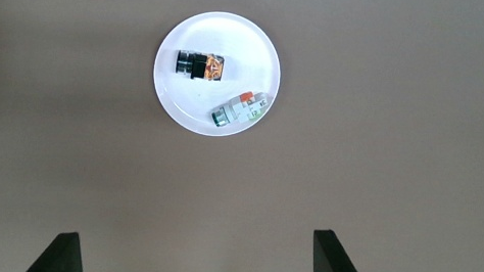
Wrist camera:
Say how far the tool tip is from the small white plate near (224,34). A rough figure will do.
43 cm.

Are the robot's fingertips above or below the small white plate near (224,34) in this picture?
Below.

